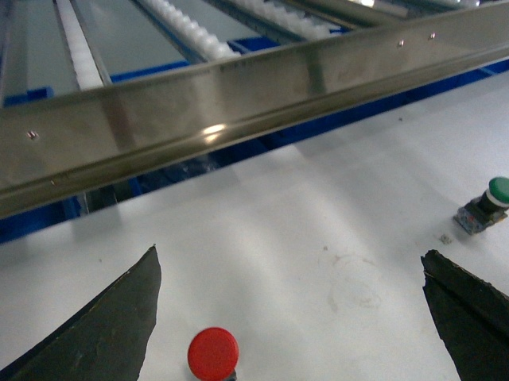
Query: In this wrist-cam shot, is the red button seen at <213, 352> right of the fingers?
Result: no
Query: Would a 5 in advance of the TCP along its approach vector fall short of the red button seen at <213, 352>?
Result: no
